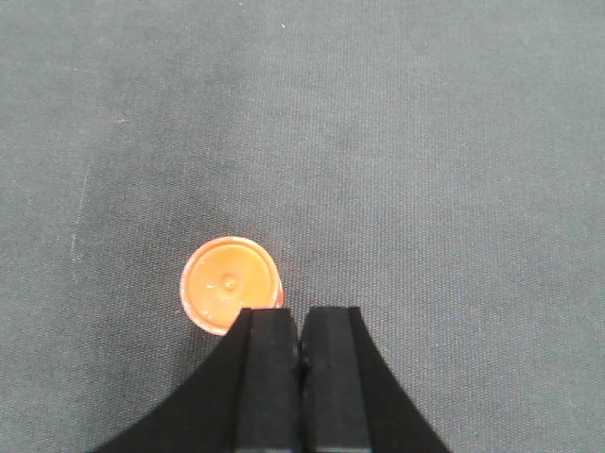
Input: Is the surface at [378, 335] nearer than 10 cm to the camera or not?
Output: No.
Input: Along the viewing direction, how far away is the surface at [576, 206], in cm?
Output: The surface at [576, 206] sits about 30.3 cm away.
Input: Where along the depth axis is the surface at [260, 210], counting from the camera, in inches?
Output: Depth: 12.0 in.
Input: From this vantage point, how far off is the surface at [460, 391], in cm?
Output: Close to 27.0 cm.
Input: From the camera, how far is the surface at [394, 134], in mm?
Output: Close to 317 mm.
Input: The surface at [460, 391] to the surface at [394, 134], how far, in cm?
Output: Looks like 16.4 cm.
